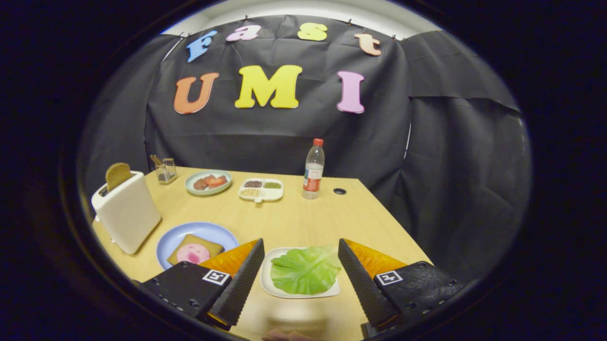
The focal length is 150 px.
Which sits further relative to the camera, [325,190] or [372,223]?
[325,190]

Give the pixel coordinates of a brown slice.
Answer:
(117,174)

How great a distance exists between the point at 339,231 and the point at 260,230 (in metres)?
0.203

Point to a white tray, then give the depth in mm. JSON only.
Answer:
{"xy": [267, 279], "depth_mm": 205}

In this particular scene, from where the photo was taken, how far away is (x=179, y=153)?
69.0 centimetres

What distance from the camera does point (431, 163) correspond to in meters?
0.621

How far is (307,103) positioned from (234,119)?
0.414 m

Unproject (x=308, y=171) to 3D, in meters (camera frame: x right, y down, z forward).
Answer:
(0.004, -0.010, 0.506)

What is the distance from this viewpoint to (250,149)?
78.6cm

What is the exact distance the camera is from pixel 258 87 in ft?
2.216

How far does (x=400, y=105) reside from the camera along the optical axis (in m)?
0.722

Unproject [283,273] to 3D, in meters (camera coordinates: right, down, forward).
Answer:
(-0.042, 0.197, 0.206)

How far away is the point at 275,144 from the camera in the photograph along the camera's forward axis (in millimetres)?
798

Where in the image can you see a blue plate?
[175, 237]

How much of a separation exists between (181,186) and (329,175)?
0.795m

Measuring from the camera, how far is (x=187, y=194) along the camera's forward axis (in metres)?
0.435

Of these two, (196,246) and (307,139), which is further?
(307,139)

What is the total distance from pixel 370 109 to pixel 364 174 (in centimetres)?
46.4

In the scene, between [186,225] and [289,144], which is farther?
[289,144]

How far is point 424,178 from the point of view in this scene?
666 mm

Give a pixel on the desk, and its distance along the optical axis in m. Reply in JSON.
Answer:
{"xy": [294, 218], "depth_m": 0.415}
